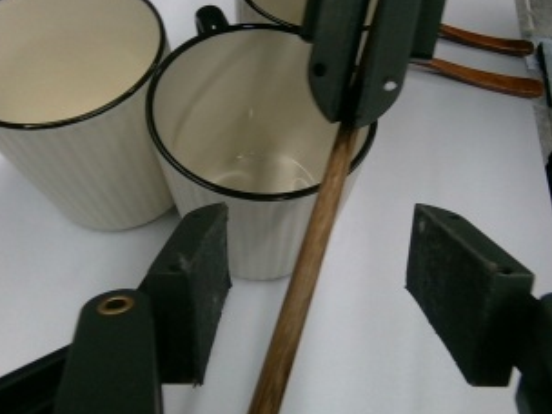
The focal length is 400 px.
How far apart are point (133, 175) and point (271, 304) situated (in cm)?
9.6

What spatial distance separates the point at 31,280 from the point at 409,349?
0.203 m

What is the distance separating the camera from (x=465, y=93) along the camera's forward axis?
29.2cm

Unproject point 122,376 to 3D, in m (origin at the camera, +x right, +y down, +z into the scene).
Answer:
(-0.020, 0.022, 0.052)

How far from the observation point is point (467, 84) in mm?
297

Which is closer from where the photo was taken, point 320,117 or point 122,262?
point 320,117

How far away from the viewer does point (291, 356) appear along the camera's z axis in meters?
0.078

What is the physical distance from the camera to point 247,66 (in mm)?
184

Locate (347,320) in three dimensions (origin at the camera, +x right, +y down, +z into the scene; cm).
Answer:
(3.8, 6.0, 20.8)

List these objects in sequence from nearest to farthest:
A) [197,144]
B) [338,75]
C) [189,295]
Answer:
[189,295] → [338,75] → [197,144]

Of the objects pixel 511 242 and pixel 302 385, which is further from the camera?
pixel 511 242

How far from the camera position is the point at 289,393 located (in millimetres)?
191

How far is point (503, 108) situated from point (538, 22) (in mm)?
1644

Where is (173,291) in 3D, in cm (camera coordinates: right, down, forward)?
(-1.8, 1.5, 6.9)

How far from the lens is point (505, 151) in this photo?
0.268 meters

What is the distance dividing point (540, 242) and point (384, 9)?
0.711ft

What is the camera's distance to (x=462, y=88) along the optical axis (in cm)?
29.5

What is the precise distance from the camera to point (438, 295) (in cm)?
8.3

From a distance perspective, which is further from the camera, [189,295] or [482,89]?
[482,89]

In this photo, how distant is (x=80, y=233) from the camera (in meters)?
0.225

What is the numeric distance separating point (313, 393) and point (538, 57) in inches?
67.68

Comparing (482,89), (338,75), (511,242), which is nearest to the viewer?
(338,75)

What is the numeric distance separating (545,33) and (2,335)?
1901mm
